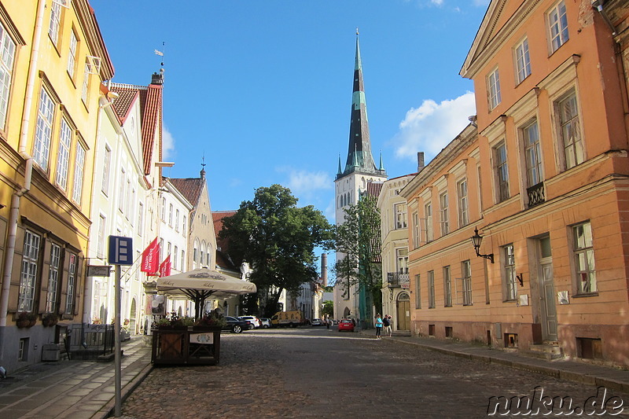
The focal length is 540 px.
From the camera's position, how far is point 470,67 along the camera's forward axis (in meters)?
20.8

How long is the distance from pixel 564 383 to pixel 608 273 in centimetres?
310

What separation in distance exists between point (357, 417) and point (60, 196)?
1115 centimetres

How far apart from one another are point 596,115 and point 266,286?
158ft

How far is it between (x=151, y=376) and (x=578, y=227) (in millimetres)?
11228

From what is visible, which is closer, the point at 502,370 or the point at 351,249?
the point at 502,370

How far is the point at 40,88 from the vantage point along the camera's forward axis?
41.7ft

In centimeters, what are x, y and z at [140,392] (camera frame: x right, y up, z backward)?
(-311, -327, -958)

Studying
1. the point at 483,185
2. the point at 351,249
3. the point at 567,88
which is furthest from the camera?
the point at 351,249

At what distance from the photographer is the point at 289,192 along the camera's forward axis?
61.0 metres

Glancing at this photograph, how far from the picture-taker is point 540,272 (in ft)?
53.6

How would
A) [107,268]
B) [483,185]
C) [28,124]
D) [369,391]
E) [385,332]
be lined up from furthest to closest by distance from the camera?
1. [385,332]
2. [483,185]
3. [107,268]
4. [28,124]
5. [369,391]

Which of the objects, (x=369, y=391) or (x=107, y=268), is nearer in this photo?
(x=369, y=391)

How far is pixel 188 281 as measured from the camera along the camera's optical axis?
15422mm

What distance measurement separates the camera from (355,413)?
7.52 metres

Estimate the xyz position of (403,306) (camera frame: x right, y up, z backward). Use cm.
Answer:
(717, -777, -4312)

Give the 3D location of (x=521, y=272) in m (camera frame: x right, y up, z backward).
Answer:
(6.47, -1.96, -16.77)

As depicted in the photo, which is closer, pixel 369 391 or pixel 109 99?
pixel 369 391

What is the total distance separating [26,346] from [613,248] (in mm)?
13834

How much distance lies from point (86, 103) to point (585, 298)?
52.8 ft

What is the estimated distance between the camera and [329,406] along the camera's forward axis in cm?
802

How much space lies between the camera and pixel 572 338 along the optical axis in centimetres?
1377

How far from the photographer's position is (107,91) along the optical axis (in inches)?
774
